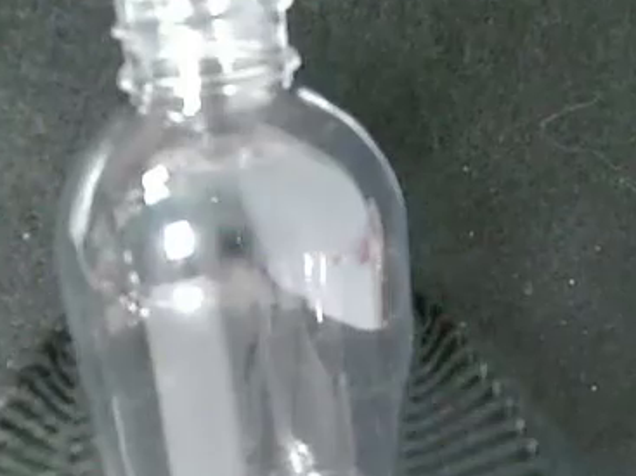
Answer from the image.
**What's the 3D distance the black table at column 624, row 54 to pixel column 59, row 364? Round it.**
10 centimeters.

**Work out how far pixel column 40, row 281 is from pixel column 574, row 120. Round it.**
9 centimeters.

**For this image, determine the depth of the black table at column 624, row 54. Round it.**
13 centimeters.

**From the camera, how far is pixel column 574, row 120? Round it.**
13 centimeters.

